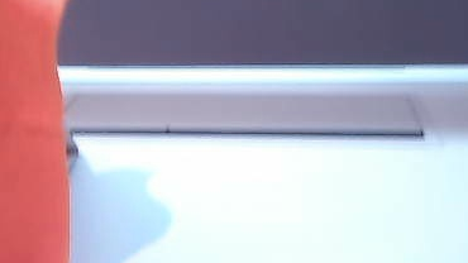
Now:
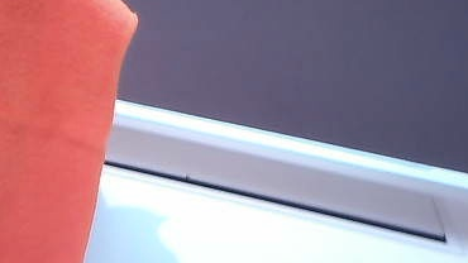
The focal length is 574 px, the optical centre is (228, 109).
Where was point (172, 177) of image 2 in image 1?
[153, 132]
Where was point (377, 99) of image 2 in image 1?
[338, 13]
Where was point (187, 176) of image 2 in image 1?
[168, 127]
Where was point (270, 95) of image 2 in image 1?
[233, 31]
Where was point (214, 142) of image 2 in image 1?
[190, 88]
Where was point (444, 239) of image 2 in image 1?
[422, 135]
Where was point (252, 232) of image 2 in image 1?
[235, 168]
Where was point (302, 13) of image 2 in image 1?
out of view
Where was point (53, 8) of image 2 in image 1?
out of view
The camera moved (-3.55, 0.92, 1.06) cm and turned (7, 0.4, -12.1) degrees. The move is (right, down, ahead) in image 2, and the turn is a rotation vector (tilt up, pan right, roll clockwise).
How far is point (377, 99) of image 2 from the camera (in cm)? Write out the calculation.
Match in image 1: (338, 13)
Lens distortion: small
Without the rotation = (338, 13) rotated by (-7, -0.4, 12.1) degrees = (343, 108)
Shift in x = 343 - 377 = -34 px
Pixels from centre = 343 - 228 = 115 px
Depth = (focal length * move right - pixels from centre * move ahead) / shift = (574 * (-3.55) - 115 * 1.06) / (-34) = (-2037.7 - 121.9) / (-34) = -2159.6 / (-34) = 63.5 cm
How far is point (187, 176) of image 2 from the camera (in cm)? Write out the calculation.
Match in image 1: (168, 127)
Lens distortion: small
Without the rotation = (168, 127) rotated by (-7, -0.4, 12.1) degrees = (153, 184)
Shift in x = 153 - 187 = -34 px
Pixels from centre = 153 - 228 = -75 px
Depth = (focal length * move right - pixels from centre * move ahead) / shift = (574 * (-3.55) - (-75) * 1.06) / (-34) = (-2037.7 - (-79.5)) / (-34) = -1958.2 / (-34) = 57.6 cm
